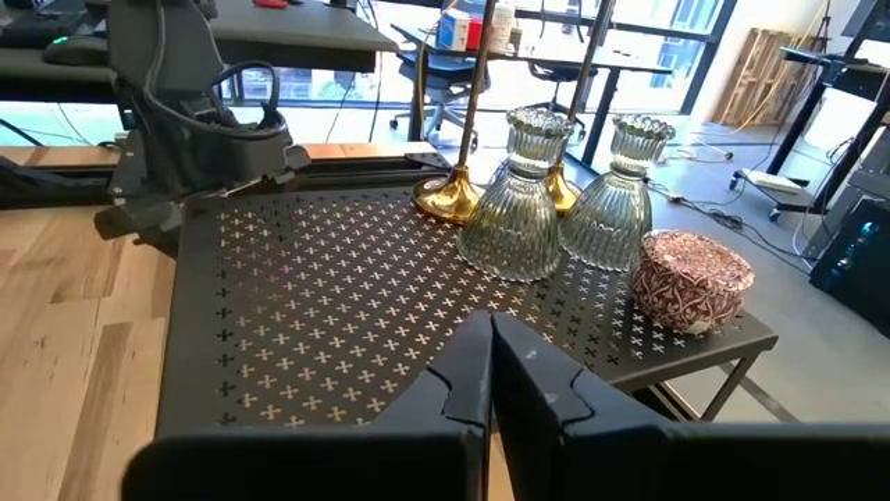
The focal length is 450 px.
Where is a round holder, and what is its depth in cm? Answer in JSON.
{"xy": [442, 195], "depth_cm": 33.6}
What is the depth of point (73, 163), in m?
0.583
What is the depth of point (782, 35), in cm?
460.7
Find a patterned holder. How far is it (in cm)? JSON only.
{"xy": [693, 277], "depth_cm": 23.6}
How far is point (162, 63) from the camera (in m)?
0.299
